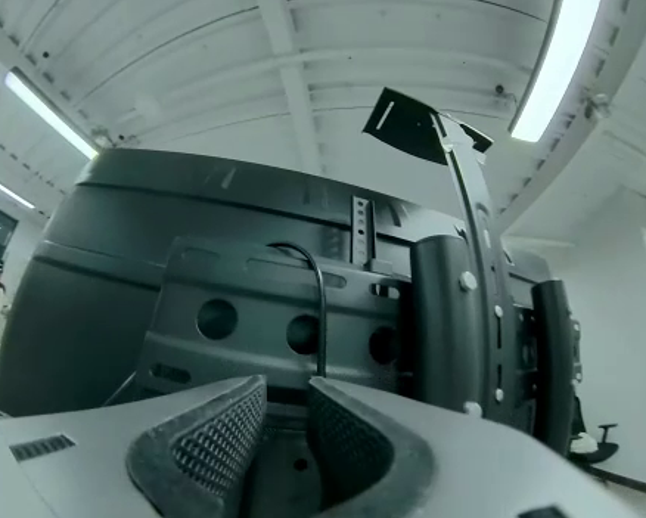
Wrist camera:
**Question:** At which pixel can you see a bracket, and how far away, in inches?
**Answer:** 242,310, 6 in

